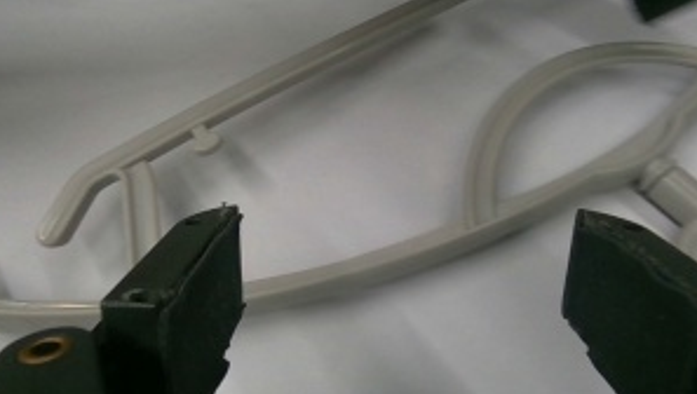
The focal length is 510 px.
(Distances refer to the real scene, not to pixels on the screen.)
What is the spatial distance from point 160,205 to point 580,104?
164 mm

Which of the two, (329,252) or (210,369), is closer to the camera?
(210,369)

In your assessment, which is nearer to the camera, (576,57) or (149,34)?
(576,57)

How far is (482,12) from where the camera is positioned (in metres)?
0.23

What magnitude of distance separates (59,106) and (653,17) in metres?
0.24

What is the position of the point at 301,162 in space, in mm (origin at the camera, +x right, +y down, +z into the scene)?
(-18, -13, 194)

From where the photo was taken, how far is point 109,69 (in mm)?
239

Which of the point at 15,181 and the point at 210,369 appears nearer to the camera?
the point at 210,369

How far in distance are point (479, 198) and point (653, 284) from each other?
102 mm

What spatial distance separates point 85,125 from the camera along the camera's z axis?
21.8 cm

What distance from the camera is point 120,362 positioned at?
0.217 feet

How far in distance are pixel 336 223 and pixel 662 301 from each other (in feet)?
0.38

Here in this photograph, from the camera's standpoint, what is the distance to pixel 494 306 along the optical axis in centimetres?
15.3

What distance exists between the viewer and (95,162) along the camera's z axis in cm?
20.0

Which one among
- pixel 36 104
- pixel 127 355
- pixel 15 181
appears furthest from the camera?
pixel 36 104

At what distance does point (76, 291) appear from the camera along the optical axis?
0.17 m

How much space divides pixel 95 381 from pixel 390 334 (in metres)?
0.10

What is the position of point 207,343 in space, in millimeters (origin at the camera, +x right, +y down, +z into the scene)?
(-22, 23, 79)

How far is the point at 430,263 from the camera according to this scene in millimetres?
163

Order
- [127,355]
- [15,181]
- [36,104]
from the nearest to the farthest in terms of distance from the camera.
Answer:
1. [127,355]
2. [15,181]
3. [36,104]

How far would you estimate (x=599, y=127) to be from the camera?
0.619ft

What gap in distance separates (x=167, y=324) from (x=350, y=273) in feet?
0.33

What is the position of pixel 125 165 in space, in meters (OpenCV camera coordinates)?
(-0.087, -0.012, 0.199)
